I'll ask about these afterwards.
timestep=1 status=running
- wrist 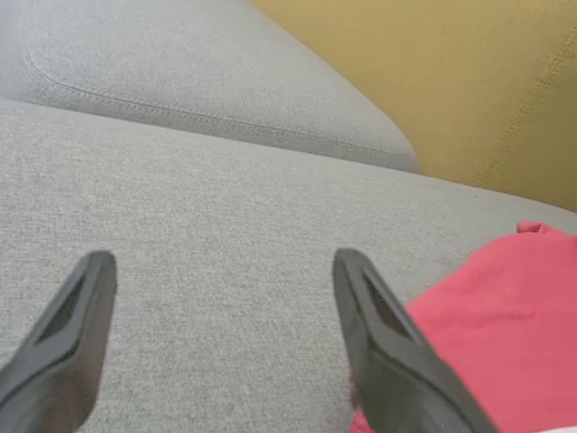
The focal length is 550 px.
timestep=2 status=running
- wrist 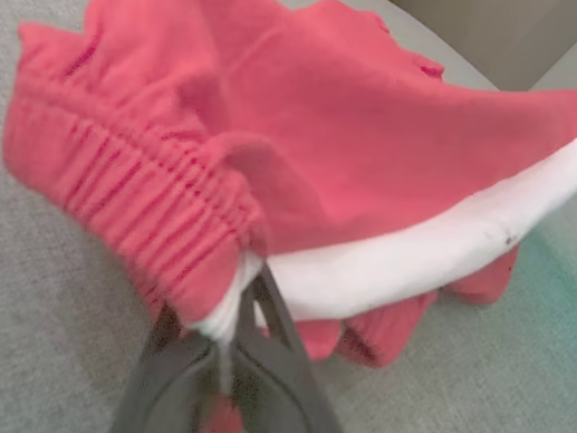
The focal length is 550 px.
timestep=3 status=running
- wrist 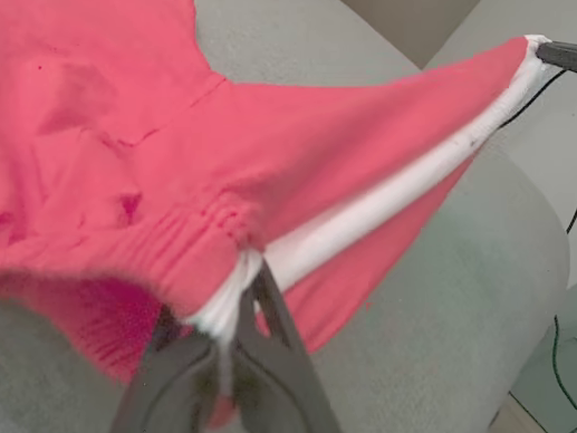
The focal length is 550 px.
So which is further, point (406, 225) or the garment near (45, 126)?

the garment near (45, 126)

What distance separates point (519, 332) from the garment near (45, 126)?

32.9 centimetres

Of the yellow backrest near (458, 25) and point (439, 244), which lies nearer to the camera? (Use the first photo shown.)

point (439, 244)

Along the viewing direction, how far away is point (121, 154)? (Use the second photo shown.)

8.8 centimetres

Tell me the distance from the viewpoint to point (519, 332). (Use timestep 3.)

38.6 centimetres

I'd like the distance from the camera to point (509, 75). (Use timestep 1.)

75.8 centimetres

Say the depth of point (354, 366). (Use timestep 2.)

17.1 centimetres

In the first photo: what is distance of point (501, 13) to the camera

78.2 centimetres

